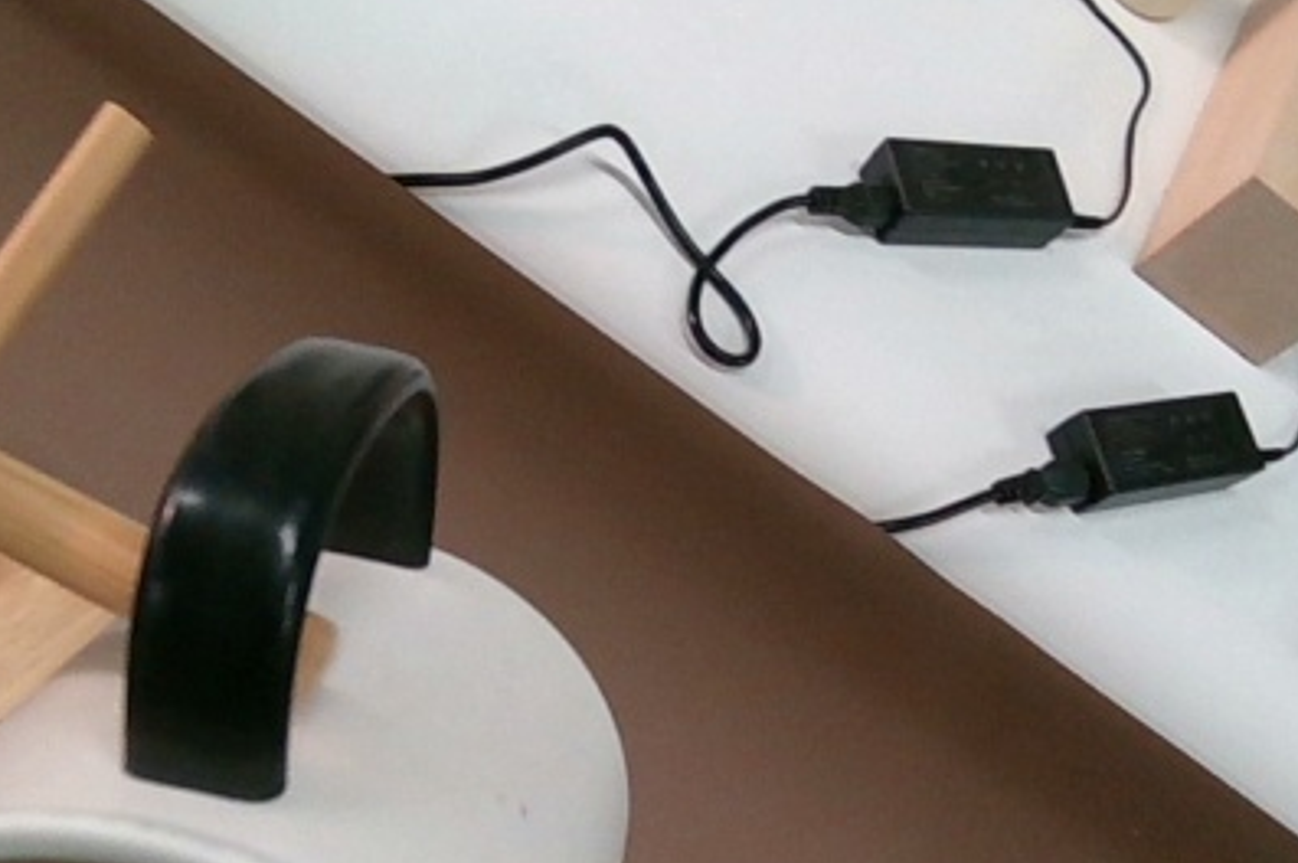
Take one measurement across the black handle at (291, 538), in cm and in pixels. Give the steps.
Real size: about 5.0 cm
Edge pixels: (227, 795), (341, 342)
Size in pixels = sqrt((341 - 227)^2 + (795 - 342)^2) = 467 px
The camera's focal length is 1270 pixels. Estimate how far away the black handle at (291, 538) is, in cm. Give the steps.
Depth = focal length * real size / size in pixels = 1270 * 5.0 / 467 = 13.6 cm
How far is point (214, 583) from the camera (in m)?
0.117
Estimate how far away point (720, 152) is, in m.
0.625
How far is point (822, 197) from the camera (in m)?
0.627
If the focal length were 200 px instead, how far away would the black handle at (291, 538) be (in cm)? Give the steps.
Depth = focal length * real size / size in pixels = 200 * 5.0 / 467 = 2.1 cm
